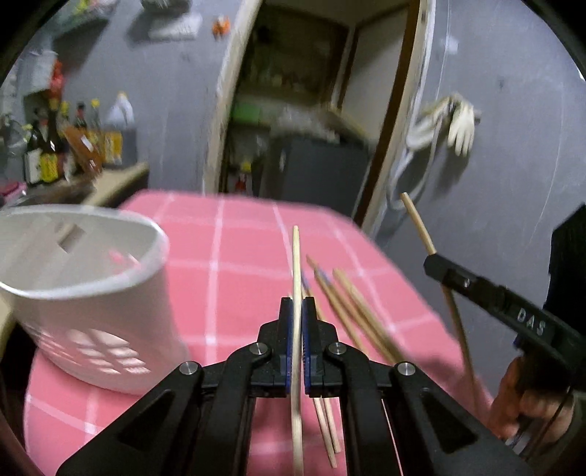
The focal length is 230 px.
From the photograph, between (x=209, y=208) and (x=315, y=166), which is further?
(x=315, y=166)

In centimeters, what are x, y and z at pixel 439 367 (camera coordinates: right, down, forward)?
(17.4, 14.5, 19.9)

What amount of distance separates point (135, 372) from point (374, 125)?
149.1 centimetres

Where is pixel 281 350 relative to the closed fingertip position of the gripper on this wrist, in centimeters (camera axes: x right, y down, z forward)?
(-0.5, 0.4, -5.3)

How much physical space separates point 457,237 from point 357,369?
82.7cm

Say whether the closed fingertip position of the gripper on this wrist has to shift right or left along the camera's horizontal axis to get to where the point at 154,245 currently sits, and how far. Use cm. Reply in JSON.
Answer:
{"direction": "left", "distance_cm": 6.4}

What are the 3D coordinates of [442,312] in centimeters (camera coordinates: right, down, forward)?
(56.4, 24.9, 69.1)

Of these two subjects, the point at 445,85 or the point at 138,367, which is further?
the point at 445,85

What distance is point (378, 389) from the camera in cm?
6.1

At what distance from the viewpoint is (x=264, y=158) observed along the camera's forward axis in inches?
62.80

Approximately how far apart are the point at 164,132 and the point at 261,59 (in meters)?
1.495

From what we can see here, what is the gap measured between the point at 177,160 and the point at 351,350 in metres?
0.779

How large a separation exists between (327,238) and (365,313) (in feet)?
0.566

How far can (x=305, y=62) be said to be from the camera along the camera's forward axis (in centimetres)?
150.0

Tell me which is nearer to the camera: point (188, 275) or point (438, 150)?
point (188, 275)

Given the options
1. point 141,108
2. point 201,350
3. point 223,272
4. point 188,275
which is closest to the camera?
point 201,350

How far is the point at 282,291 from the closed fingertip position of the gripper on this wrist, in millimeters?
137

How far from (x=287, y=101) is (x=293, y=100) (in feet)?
0.164

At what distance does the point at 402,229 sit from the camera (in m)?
0.952

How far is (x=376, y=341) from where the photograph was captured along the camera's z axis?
22.3cm

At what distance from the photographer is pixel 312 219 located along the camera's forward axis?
443mm

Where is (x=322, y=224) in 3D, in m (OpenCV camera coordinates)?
(0.056, -0.044, 0.437)

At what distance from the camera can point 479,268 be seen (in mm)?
559

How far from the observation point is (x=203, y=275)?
246 mm

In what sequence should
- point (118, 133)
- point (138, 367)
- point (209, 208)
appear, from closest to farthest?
point (138, 367), point (209, 208), point (118, 133)

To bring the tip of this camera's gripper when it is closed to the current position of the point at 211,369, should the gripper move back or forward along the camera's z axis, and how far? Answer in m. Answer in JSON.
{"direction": "back", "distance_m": 0.063}

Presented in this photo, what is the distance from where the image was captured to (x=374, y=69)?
112.4 centimetres
